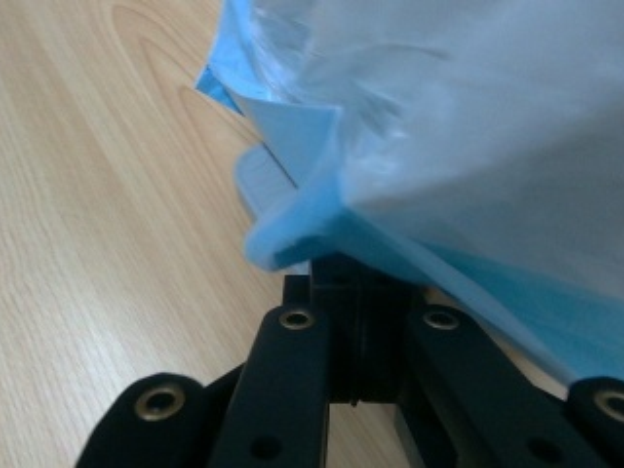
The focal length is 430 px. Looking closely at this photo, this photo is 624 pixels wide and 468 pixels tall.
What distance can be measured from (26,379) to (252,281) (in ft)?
0.26

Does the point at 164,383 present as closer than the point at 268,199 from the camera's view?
Yes

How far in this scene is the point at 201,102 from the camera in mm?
202

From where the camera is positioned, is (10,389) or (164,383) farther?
(10,389)

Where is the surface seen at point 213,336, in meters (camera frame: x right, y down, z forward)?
(-0.033, 0.034, 0.140)

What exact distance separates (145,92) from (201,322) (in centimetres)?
12.6

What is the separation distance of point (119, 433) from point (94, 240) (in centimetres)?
12.5

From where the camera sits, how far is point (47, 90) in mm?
207

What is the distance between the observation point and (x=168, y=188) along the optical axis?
0.17 m

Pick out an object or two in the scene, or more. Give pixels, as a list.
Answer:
- bag (348,229)

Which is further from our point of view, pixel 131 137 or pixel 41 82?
pixel 41 82

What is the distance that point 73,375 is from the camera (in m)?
0.13

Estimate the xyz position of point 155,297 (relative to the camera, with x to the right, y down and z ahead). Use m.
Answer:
(-0.055, 0.022, 0.147)

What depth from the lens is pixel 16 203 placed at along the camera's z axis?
0.554 ft

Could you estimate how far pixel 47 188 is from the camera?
6.82 inches

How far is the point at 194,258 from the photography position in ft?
0.51

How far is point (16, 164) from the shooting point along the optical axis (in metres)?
0.18

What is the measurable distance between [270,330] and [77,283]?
111 mm
